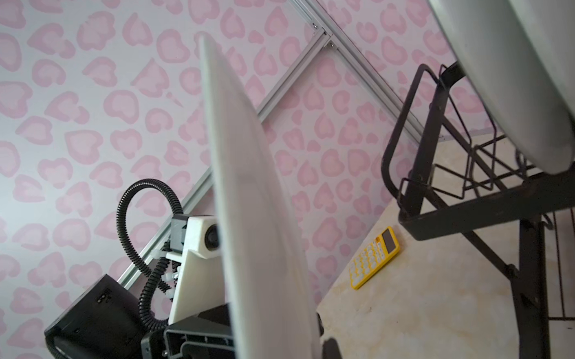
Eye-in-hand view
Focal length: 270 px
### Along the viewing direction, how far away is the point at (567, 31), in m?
0.088 metres

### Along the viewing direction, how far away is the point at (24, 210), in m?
0.624 metres

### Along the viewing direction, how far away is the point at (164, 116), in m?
0.676 metres

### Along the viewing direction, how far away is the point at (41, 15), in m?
0.633 metres

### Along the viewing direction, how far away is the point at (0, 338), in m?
0.612 metres

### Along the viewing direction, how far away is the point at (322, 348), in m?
0.081 metres

